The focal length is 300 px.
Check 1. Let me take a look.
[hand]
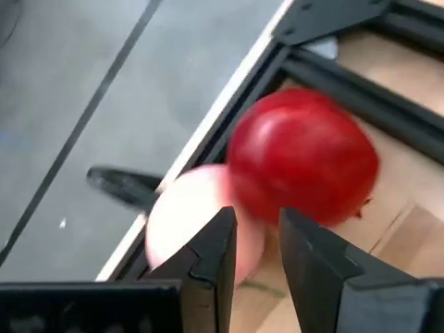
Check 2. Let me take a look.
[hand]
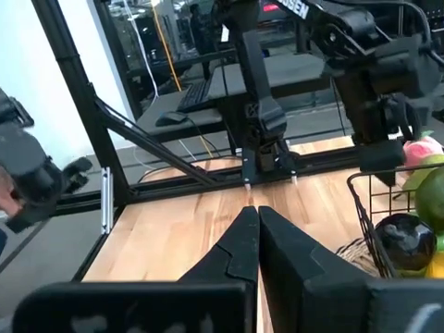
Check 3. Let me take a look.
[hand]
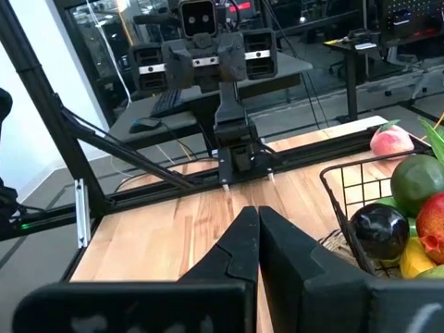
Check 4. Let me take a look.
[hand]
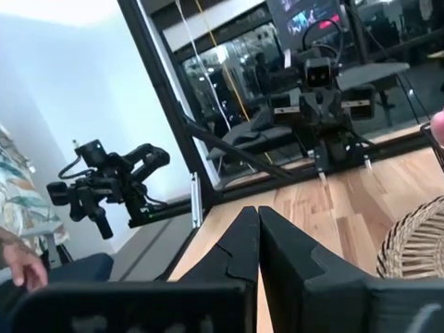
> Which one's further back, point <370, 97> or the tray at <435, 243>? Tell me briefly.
Point <370, 97>, by depth.
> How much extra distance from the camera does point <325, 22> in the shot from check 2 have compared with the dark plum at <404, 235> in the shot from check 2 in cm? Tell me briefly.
12.2 centimetres farther.
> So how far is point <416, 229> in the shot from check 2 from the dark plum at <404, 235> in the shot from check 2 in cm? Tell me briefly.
They're about 1.4 centimetres apart.
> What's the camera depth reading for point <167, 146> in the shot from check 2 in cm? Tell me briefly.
Maybe 112.9 centimetres.
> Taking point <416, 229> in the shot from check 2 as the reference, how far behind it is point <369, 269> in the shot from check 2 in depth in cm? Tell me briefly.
That's about 10.8 centimetres.
